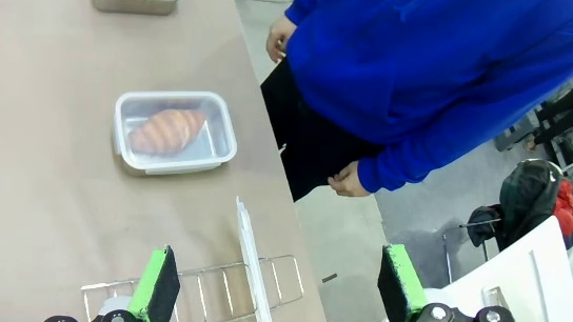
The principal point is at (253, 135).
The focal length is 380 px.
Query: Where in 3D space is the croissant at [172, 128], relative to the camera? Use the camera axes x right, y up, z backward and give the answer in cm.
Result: [-13.0, 1.3, -61.3]
